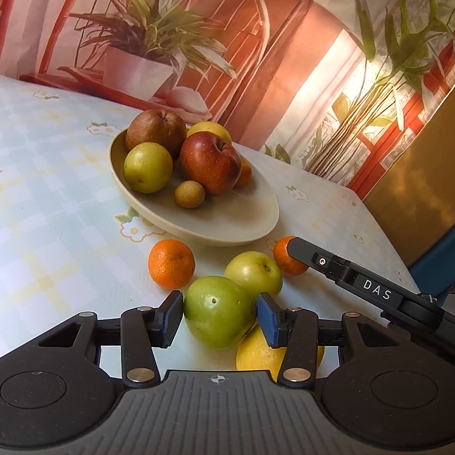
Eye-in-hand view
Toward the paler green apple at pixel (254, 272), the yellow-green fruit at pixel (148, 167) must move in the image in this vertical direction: down.
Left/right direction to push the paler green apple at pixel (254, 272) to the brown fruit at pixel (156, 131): left.
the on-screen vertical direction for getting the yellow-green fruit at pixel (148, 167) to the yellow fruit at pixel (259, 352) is down
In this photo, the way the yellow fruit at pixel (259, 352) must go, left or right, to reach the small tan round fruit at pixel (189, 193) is left.
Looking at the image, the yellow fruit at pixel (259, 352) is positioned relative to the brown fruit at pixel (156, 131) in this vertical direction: down.
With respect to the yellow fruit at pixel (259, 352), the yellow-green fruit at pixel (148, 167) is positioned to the left in the frame.
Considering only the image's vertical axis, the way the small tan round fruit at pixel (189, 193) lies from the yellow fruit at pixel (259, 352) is up.
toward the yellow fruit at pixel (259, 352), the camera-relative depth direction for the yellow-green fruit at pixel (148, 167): closer
